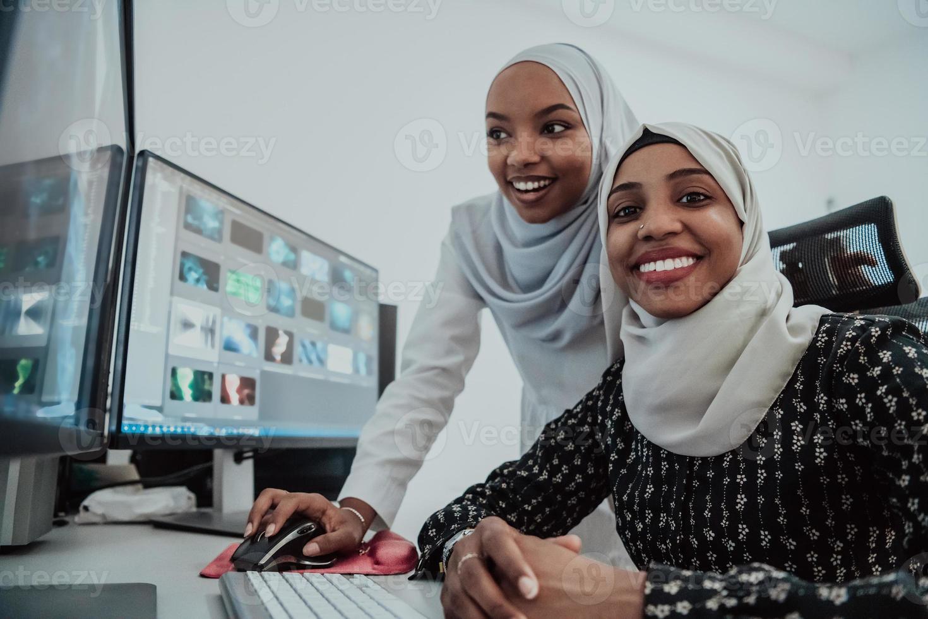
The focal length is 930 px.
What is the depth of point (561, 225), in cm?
129.2
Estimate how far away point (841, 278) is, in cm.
118.4
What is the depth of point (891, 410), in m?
0.827
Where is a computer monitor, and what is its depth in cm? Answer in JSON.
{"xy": [236, 330], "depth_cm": 131.4}
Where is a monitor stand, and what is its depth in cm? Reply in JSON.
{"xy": [223, 499], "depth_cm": 137.1}
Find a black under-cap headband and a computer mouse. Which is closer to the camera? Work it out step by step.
Black under-cap headband: at (648, 141), depth ≈ 105.8 cm
Computer mouse: at (281, 549), depth ≈ 95.9 cm
Compare the depths: 95.9 < 105.8
Closer to the camera: computer mouse
